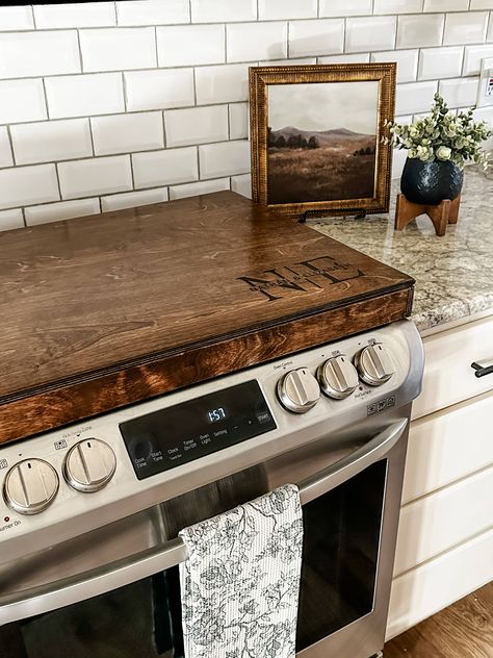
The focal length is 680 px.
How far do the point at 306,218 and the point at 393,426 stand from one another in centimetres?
57

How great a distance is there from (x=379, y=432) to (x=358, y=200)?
61 cm

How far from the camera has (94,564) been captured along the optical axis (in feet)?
2.65

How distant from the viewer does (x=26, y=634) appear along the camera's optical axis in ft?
2.64

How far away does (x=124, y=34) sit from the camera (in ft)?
4.17

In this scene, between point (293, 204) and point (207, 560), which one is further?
point (293, 204)

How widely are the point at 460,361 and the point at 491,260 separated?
0.68ft

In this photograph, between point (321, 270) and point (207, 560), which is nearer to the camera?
point (207, 560)

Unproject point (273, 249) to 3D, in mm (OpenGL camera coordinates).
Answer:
(43, 129, -1100)

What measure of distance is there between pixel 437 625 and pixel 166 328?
1.11 meters

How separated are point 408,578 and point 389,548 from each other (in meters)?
0.23

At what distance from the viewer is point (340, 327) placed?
935 mm

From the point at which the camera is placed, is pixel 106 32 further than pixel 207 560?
Yes

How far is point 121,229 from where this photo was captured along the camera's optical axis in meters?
1.23

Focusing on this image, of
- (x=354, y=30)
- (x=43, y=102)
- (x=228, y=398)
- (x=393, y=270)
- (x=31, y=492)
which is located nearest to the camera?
(x=31, y=492)

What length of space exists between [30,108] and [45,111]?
27 mm

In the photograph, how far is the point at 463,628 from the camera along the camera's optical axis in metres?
1.54

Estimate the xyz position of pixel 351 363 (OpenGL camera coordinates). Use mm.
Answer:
(144, -48, -934)

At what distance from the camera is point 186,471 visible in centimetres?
82

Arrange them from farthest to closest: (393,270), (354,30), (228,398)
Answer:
(354,30), (393,270), (228,398)

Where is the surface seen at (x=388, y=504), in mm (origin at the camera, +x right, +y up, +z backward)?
(233, -288, -1114)

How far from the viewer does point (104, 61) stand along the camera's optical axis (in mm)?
1272

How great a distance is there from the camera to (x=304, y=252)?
1084 millimetres
